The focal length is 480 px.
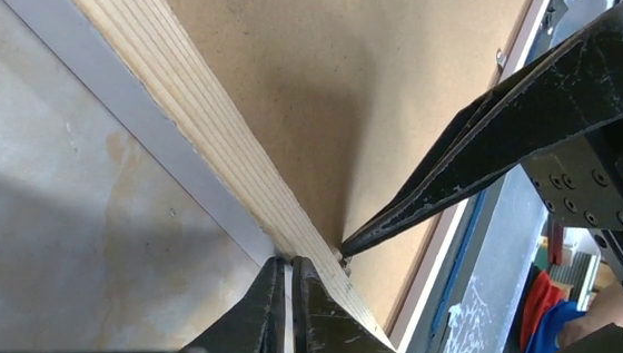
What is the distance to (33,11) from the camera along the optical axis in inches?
3.27

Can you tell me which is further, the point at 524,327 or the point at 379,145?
the point at 524,327

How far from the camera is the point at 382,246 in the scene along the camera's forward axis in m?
0.240

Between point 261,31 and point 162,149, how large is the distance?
4.7cm

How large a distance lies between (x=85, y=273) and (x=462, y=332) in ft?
1.406

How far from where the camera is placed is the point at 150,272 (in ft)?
0.406

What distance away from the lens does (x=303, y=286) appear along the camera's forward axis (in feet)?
0.369

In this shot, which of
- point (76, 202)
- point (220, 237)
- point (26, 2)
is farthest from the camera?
point (220, 237)

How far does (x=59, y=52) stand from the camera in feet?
0.299

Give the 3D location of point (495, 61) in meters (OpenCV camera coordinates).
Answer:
(0.125, -0.078, 0.339)

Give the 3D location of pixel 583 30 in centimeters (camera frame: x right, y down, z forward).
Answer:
(6.0, -3.2, 11.1)

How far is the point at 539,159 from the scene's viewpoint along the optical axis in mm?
183

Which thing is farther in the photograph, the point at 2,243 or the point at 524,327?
the point at 524,327

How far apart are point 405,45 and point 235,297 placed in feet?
0.434

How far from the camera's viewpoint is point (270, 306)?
0.329 feet

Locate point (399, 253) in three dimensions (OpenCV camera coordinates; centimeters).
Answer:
(4.7, 4.2, 26.0)

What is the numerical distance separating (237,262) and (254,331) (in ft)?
0.230

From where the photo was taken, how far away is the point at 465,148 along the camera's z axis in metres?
0.147

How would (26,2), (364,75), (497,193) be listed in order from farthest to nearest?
(497,193) > (364,75) > (26,2)

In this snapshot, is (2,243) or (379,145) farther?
(379,145)

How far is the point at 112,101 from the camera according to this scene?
10.0cm

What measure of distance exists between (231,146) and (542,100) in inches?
3.14

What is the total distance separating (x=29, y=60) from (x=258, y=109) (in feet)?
0.213
